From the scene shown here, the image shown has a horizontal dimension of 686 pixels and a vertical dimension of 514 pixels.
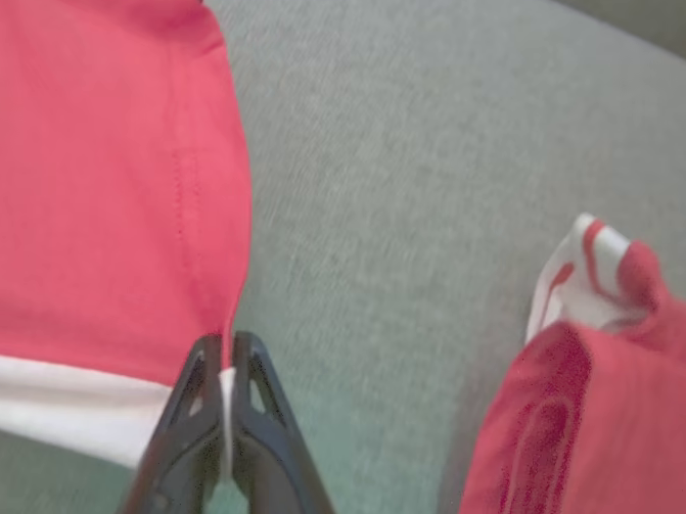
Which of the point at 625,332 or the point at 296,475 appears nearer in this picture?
the point at 296,475

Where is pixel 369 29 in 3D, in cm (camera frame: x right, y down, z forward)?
(1.0, -9.8, 23.6)

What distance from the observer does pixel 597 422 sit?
13.3 centimetres

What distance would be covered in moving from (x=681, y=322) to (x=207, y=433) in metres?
0.148

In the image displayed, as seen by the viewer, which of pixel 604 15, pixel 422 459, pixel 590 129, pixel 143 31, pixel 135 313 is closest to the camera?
pixel 135 313

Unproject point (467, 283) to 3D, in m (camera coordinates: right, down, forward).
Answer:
(0.042, 0.010, 0.191)

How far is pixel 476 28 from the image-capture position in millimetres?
261

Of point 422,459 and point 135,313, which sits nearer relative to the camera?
point 135,313

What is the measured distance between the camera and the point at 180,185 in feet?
0.513

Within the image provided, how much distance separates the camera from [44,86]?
0.158 meters

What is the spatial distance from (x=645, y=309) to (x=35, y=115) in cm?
19.8

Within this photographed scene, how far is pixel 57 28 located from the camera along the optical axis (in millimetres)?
170

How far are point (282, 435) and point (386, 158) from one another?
145mm

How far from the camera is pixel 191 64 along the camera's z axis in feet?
0.590

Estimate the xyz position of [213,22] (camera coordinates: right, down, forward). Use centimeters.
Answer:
(-4.7, -8.5, 18.6)

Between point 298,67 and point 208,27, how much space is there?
4.0cm

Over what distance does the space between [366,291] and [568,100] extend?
14.7 centimetres

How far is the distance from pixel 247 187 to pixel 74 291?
0.206ft

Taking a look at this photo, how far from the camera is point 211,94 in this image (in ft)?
0.575

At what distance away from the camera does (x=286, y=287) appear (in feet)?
0.542

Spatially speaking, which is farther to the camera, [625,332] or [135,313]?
[625,332]

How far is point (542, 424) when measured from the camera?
0.491ft

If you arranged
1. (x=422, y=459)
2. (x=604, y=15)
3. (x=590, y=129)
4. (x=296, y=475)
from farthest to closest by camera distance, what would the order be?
(x=604, y=15) > (x=590, y=129) > (x=422, y=459) > (x=296, y=475)
